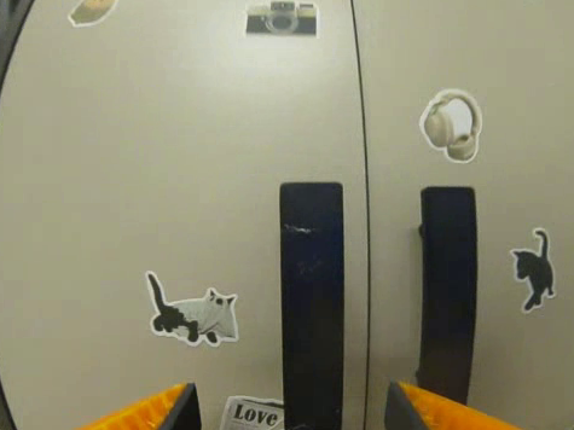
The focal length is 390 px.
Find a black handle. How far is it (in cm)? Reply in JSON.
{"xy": [307, 198], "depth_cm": 16.9}
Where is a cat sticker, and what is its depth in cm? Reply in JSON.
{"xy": [193, 319], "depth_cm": 19.4}
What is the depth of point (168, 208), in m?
0.20
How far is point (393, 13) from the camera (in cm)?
21.9
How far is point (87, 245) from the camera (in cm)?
19.4
